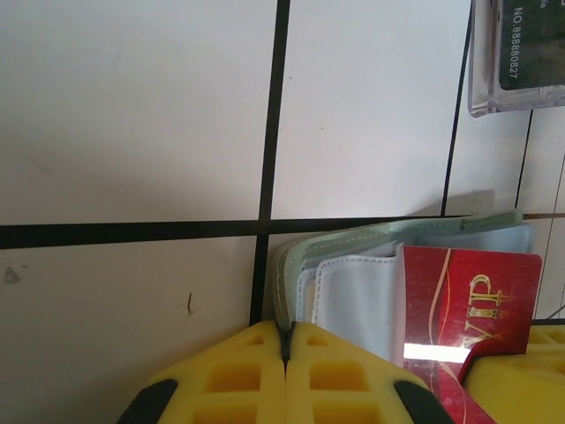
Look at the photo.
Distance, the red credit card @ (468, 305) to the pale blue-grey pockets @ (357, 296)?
47 mm
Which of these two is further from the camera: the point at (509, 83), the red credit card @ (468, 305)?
The point at (509, 83)
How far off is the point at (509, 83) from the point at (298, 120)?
116 mm
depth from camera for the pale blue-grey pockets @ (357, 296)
110 mm
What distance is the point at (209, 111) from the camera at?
76 mm
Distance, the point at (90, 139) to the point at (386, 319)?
105 mm
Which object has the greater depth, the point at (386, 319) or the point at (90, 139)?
The point at (386, 319)
